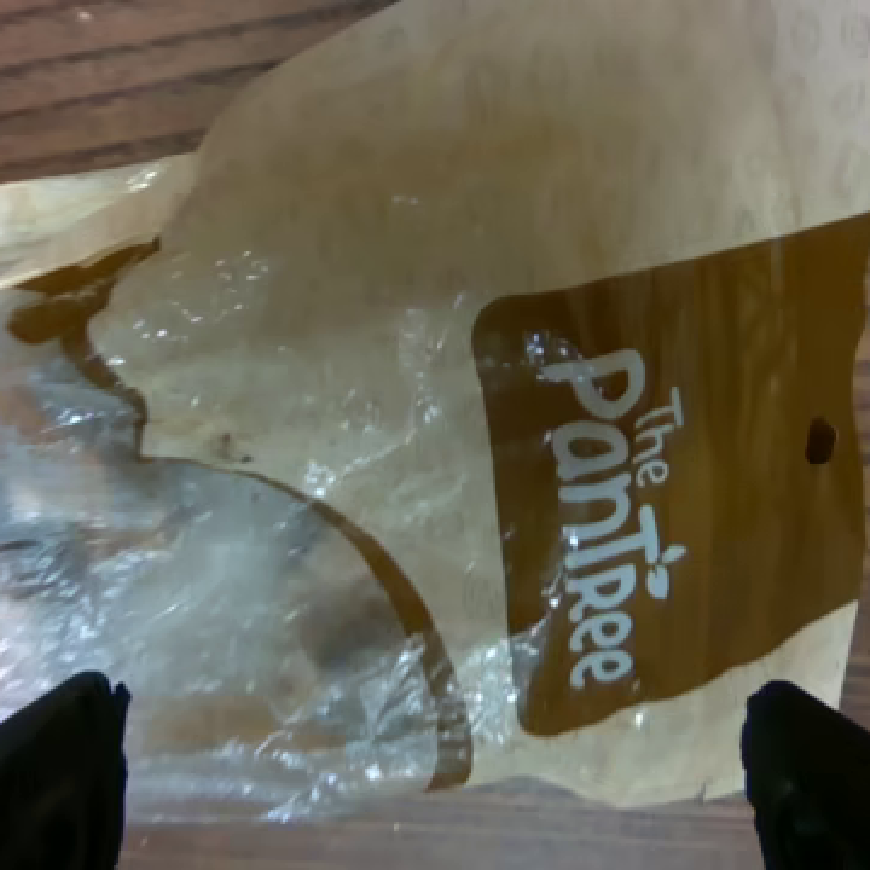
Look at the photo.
Input: If the end effector should aim straight at the bread bag seen at column 416, row 361, what in-plane move is needed? In cm, please. A rough figure will do. Format: JSON Use signs: + is right and up.
Output: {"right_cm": -1, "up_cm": 3}
Input: Is the bread bag seen at column 416, row 361 still farther away than 9 cm along the line the tool tip is pointing? Format: JSON
Output: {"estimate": false}
